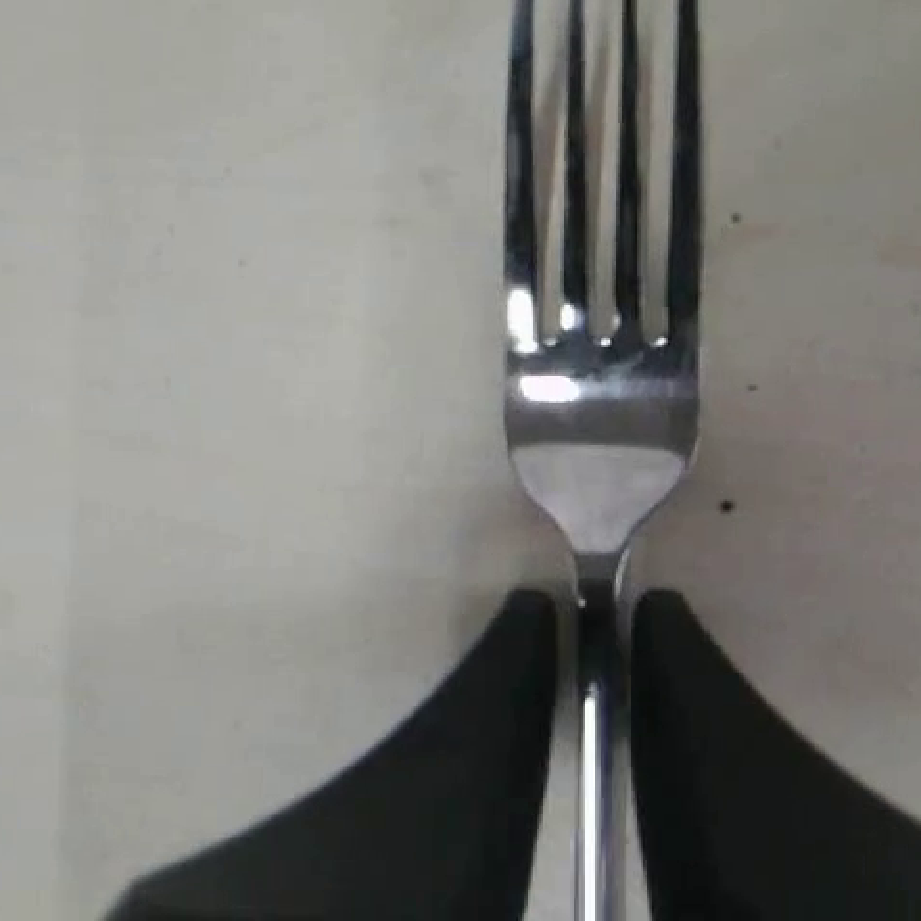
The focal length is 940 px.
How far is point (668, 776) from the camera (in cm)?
8.9
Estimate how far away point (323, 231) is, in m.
0.124
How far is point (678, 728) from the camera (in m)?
0.085
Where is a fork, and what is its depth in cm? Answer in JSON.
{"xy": [601, 407], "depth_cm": 11.4}
